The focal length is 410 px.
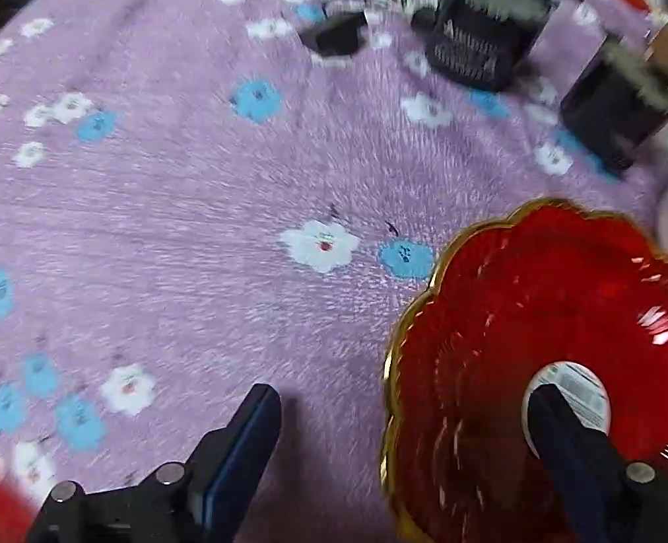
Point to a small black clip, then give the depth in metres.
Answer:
[334, 34], 0.192 metres

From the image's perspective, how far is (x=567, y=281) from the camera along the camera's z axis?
144 mm

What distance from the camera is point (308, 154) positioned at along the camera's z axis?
0.172m

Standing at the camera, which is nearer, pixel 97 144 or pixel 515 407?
pixel 515 407

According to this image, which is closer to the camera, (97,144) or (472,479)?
(472,479)

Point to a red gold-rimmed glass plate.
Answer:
[545,338]

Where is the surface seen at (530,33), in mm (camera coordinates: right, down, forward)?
(96, -126, 166)

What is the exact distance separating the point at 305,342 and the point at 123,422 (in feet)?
0.243

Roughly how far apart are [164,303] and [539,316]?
0.144 meters

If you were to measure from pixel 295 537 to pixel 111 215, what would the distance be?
142 millimetres

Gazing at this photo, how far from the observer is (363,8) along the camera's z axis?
222 mm

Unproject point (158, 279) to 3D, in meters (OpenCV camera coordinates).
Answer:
(-0.068, 0.003, 0.145)

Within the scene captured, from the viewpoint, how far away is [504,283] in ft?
0.456

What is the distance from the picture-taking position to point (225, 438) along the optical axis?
8.8 centimetres

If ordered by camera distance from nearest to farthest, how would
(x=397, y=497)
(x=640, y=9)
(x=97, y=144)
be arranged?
(x=397, y=497), (x=97, y=144), (x=640, y=9)

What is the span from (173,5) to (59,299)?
202 millimetres

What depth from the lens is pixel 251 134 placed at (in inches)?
6.89

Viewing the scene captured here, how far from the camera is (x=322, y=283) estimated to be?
0.490ft

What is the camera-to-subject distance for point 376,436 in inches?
5.10
